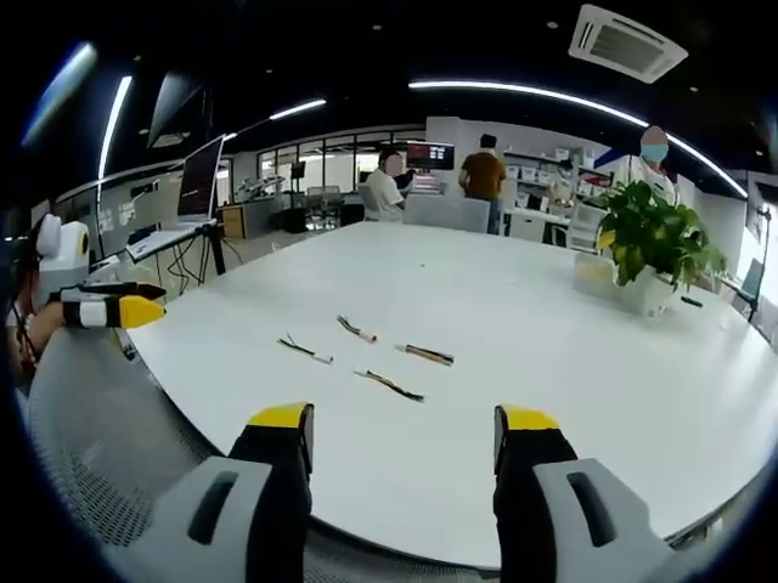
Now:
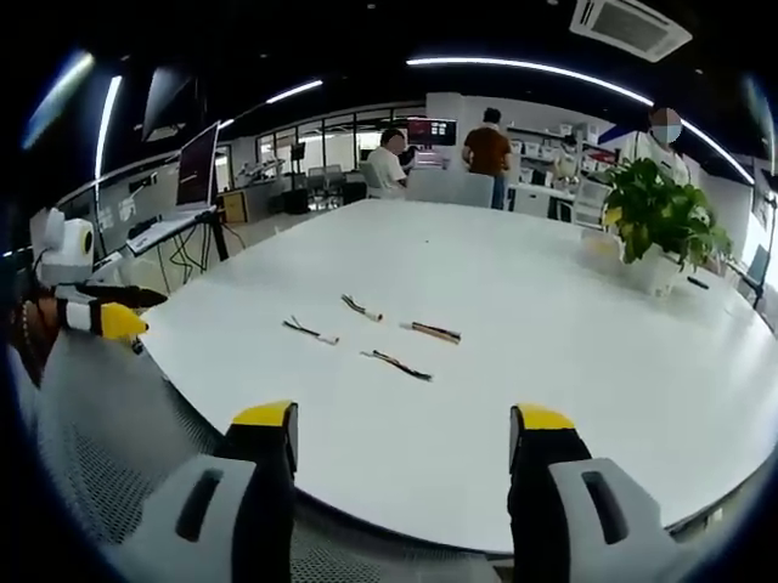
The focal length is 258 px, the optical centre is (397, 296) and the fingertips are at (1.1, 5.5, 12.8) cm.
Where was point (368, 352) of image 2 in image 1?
[361, 372]
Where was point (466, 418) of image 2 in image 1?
[456, 437]
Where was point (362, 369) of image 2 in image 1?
[355, 389]
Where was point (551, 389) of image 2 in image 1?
[541, 402]
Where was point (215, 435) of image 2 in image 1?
[212, 450]
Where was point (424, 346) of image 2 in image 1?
[417, 368]
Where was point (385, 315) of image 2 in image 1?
[380, 336]
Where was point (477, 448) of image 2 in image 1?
[466, 466]
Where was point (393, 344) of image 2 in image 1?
[386, 365]
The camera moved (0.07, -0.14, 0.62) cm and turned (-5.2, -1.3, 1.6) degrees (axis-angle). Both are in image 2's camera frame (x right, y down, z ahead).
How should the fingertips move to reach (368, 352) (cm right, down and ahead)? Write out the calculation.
Match in image 1: (361, 372)
Lens distortion: small
Without the rotation = (361, 372) rotated by (5.2, 1.3, -1.6) degrees = (369, 348)
Disparity in y = 348 − 352 = -4 px, too small to triangulate
Depth ≈ 30.1 cm
Right of the camera ≈ -3.5 cm
Down from the camera ≈ 6.7 cm
From the fingertips = (right, down, depth) − fingertips = (-3.5, 6.7, 30.1) − (1.1, 5.5, 12.8) = (-4.6, 1.2, 17.3) cm
Would the fingertips close on that exact spot? no
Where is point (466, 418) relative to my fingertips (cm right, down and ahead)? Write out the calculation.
Match in image 1: (456, 437)
Lens distortion: too large to triangulate
Depth ≈ 21.8 cm
Right of the camera ≈ 6.5 cm
Down from the camera ≈ 11.5 cm
From the fingertips = (right, down, depth) − fingertips = (6.5, 11.5, 21.8) − (1.1, 5.5, 12.8) = (5.4, 6.0, 9.0) cm
Would the fingertips close on that exact spot? no
